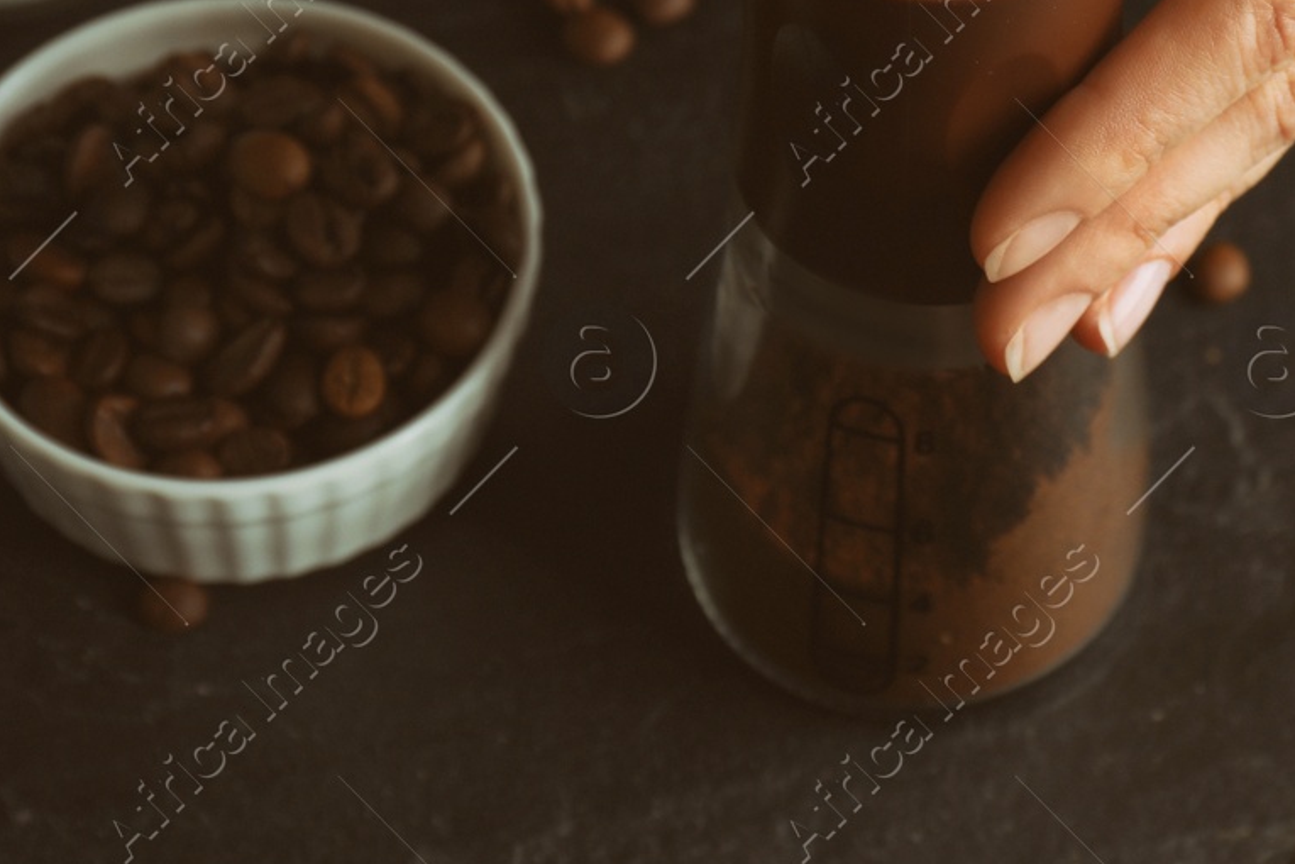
1. Tell me how far into the scene the manual coffee grinder seen at (x=882, y=271) sits, measured from the camera. Use metres. Answer in JSON.
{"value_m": 0.493}
